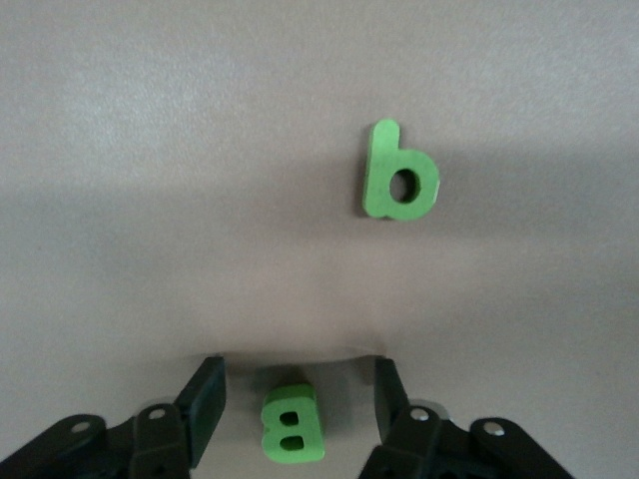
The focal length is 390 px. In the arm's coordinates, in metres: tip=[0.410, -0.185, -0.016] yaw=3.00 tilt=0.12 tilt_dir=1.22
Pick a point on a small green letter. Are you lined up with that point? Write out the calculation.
Small green letter: pixel (389, 160)
Spot straight below the gripper: (298, 389)
Gap right in the image ≈ 0.035 m
Gap up in the image ≈ 0.095 m
Image right, in the arm's axes = (cos(yaw), sin(yaw)) = (cos(3.00), sin(3.00)) = (-0.990, 0.141)
Image up, in the arm's axes = (-sin(yaw), cos(yaw)) = (-0.141, -0.990)
Move = gap right × image right + gap up × image up = 0.035 × (-0.990, 0.141) + 0.095 × (-0.141, -0.990) = (-0.048, -0.089) m
New position = tip + move = (0.410, -0.185) + (-0.048, -0.089) = (0.362, -0.274) m
Length of the move = √((-0.048)² + (-0.089)²) = 0.101 m
Lined up (within 0.02 m)? 0.101 ≥ 0.02, so no
